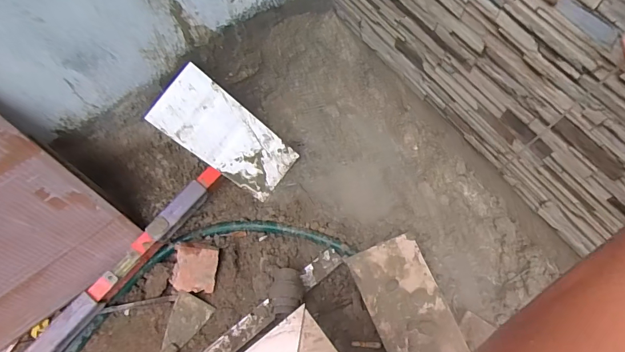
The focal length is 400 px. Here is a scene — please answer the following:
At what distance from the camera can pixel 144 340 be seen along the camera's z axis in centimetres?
65.0

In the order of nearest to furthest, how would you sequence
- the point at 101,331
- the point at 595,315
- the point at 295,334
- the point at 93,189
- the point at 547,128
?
the point at 595,315
the point at 547,128
the point at 295,334
the point at 93,189
the point at 101,331

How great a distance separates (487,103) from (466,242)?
0.859 feet

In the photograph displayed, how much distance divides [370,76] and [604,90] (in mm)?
422

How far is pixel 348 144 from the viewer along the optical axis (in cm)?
74.8

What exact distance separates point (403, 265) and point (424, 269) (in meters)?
0.04

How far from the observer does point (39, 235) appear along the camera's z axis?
0.57m

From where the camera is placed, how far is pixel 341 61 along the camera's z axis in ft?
2.46

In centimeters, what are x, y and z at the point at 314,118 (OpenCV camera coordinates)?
(0.5, -11.2, 76.9)

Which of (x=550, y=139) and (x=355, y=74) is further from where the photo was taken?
(x=355, y=74)

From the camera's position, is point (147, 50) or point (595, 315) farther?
point (147, 50)

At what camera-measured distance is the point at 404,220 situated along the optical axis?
2.273 ft

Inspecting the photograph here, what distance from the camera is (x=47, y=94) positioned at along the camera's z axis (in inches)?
19.54

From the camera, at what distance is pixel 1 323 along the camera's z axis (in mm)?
610

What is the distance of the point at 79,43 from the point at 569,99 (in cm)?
55.5

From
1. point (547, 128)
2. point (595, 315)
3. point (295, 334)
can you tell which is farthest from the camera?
point (295, 334)

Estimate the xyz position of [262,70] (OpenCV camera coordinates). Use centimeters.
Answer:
(-9.1, -19.2, 72.4)

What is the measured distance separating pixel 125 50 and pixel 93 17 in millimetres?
64

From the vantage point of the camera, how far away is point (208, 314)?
0.67m

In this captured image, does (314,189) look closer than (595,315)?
No

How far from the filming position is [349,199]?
2.342 feet

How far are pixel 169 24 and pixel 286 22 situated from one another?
0.22 metres

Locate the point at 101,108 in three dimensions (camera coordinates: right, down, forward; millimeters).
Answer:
(-301, -95, 567)
